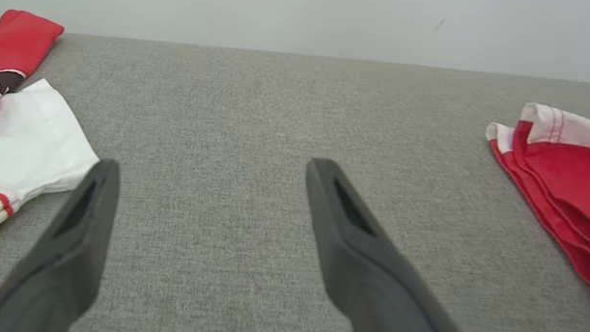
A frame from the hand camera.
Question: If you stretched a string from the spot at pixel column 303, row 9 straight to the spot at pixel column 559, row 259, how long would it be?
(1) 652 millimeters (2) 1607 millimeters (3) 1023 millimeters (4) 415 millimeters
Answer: (4)

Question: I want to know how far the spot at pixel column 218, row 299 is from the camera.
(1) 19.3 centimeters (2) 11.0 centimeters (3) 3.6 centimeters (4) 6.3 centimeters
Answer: (1)

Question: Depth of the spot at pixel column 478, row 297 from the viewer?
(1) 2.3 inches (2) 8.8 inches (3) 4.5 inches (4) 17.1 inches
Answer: (2)

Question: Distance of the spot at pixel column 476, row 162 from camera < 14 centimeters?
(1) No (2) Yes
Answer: (1)

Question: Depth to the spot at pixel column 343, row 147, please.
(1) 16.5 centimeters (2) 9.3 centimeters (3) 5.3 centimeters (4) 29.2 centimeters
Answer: (4)

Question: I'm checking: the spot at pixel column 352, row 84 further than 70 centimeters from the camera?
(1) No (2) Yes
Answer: (1)

